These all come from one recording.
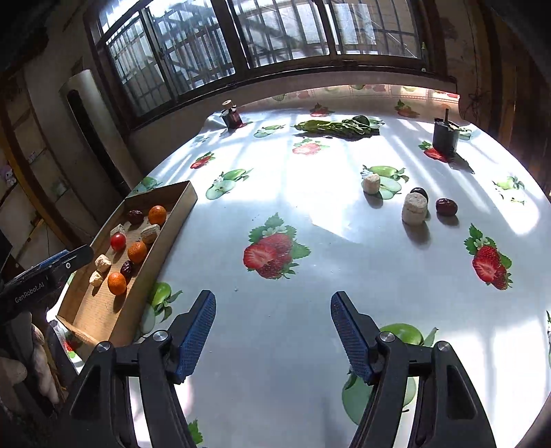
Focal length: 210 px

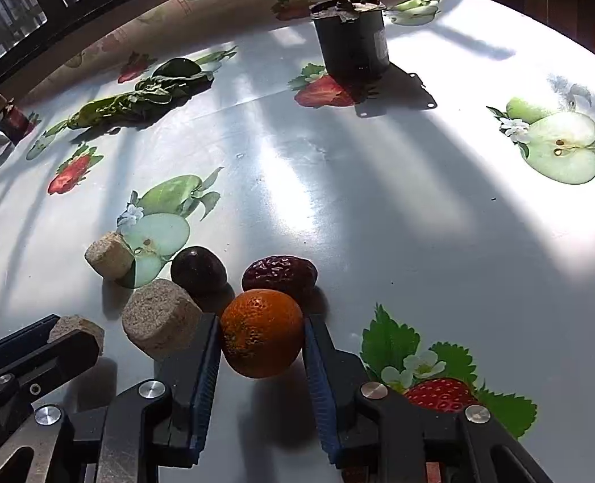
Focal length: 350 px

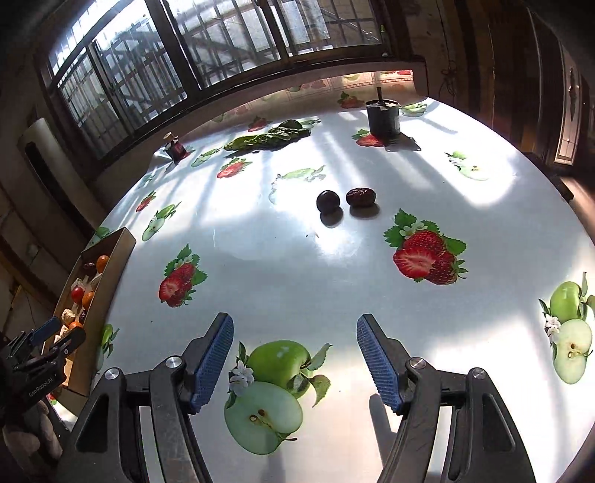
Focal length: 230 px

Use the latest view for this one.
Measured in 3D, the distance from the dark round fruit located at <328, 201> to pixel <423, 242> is eleven centimetres.
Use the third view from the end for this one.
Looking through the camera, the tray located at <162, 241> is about twenty-six centimetres away.
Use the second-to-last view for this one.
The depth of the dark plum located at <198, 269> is fifteen centimetres.
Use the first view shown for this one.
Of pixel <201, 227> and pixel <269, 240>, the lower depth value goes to pixel <269, 240>.
